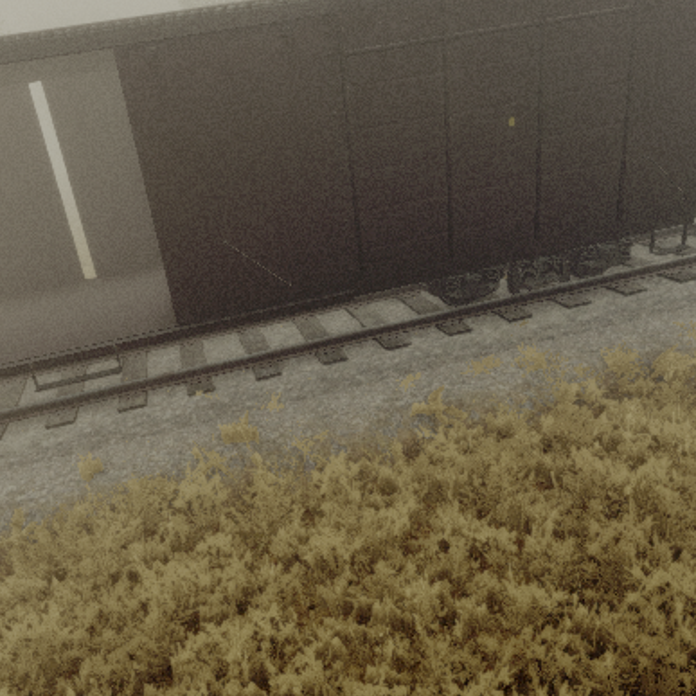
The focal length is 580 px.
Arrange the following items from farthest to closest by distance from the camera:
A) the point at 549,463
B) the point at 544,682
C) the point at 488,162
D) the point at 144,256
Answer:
the point at 144,256 → the point at 488,162 → the point at 549,463 → the point at 544,682

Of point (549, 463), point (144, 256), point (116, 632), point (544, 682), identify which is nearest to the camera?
point (544, 682)

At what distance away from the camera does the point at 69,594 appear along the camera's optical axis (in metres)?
5.41

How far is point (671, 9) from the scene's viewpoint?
8.08 meters

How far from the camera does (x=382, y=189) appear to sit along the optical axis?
7672 mm

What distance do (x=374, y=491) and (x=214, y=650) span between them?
244 cm

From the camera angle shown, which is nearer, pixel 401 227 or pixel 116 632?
pixel 116 632

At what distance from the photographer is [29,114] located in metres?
8.69

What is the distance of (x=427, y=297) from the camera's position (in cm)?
1098

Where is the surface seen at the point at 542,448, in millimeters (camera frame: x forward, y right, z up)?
(7387, 2291, -1213)

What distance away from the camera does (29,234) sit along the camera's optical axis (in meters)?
9.35

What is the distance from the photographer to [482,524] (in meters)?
6.23

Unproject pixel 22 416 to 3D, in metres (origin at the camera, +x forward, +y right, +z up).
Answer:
(8.01, -4.86, -1.02)

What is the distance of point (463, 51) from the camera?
7.34 metres

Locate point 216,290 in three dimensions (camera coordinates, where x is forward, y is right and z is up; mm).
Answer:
(7401, -1756, 761)

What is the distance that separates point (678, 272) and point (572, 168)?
11.5 feet

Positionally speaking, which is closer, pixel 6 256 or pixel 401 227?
pixel 401 227

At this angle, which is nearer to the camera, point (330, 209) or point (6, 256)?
point (330, 209)

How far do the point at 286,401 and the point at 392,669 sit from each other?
3931 mm

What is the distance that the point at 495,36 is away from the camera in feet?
24.3

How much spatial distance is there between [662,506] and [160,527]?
5117 mm

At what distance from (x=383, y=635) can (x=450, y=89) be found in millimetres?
6319

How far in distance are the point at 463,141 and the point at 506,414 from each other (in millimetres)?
3598
